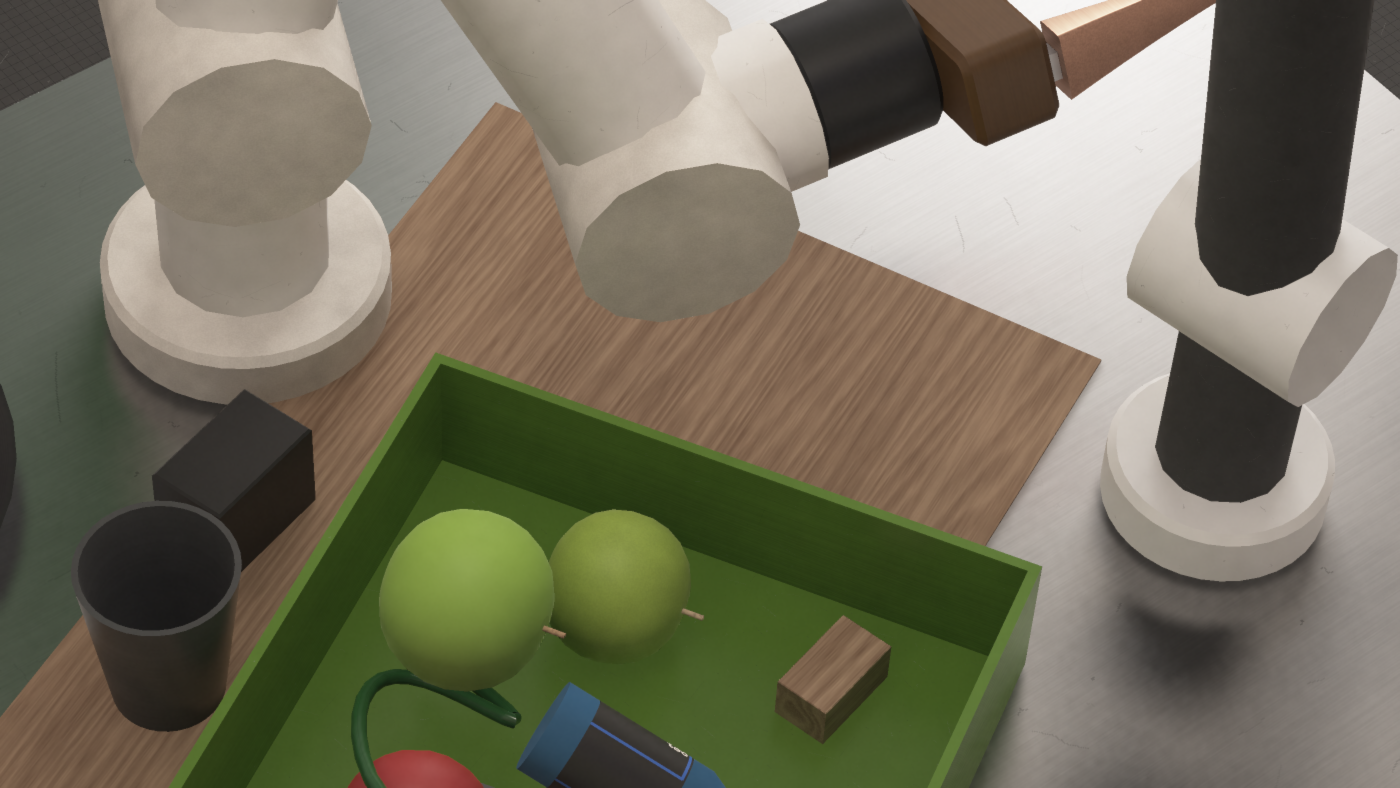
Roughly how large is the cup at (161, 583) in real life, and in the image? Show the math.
Actual size ≈ 10.4 cm
Endpoints: (133, 504), (209, 715)
Apparent size = √((209 - 133)² + (715 - 504)²) = 224 px
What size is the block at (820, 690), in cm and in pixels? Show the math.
Actual size ≈ 5.5 cm
Endpoints: (790, 722), (874, 635)
Apparent size = √((874 - 790)² + (722 - 635)²) = 121 px
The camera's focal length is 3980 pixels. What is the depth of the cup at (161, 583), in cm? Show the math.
Depth = focal length × actual size / apparent size = 3980 × 10.4 / 224 = 184.8 cm
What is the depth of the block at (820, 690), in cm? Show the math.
Depth = focal length × actual size / apparent size = 3980 × 5.5 / 121 = 180.9 cm
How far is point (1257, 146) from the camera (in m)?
1.663
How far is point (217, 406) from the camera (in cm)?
192.4
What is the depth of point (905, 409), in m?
1.938
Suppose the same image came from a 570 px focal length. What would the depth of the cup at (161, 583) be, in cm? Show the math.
Depth = focal length × actual size / apparent size = 570 × 10.4 / 224 = 26.5 cm
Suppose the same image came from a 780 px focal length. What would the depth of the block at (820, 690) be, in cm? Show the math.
Depth = focal length × actual size / apparent size = 780 × 5.5 / 121 = 35.5 cm
